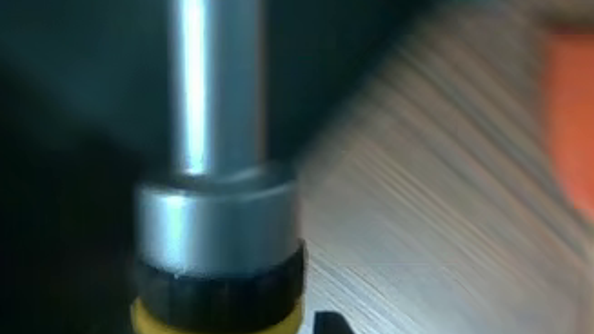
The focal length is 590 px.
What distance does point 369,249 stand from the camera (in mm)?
263

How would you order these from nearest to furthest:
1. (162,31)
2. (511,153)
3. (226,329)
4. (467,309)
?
(226,329)
(162,31)
(511,153)
(467,309)

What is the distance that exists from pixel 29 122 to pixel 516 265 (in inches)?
8.50

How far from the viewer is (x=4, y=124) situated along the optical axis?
23.7 cm

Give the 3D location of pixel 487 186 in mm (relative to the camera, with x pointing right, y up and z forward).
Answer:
(77, -7, 255)

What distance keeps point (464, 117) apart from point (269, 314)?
0.616ft

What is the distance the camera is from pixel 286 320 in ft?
0.26

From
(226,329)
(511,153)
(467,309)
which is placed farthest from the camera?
(467,309)

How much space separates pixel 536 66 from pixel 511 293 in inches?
3.87

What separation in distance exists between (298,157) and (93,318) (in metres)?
0.12

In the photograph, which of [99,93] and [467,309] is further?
[467,309]

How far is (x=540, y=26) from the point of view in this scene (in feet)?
0.77

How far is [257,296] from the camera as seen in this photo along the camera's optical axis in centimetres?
7.3

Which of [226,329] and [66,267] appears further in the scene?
[66,267]

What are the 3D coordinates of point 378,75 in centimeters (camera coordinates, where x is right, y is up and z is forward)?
(3.2, 3.7, 23.8)

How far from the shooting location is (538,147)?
25.0 cm

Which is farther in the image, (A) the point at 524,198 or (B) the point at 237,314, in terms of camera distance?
(A) the point at 524,198

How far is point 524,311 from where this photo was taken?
0.27m

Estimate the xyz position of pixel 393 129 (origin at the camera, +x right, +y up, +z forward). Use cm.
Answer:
(3.8, 1.5, 24.6)

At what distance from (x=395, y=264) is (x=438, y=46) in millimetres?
94

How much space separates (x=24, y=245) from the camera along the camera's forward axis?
25.5cm

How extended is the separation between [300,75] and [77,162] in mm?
102

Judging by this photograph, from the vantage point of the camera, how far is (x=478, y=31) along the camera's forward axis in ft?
0.77
